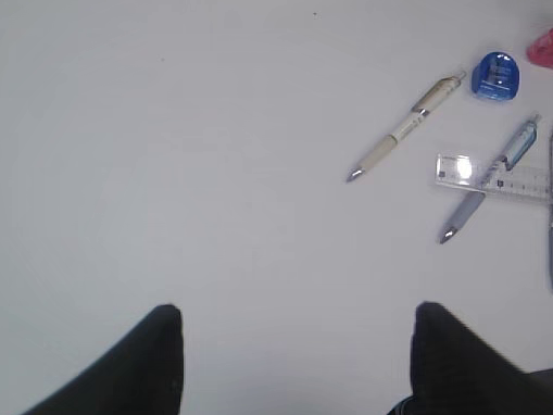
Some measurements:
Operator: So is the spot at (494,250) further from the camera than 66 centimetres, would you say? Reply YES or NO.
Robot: NO
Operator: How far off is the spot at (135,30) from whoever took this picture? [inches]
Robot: 18 inches
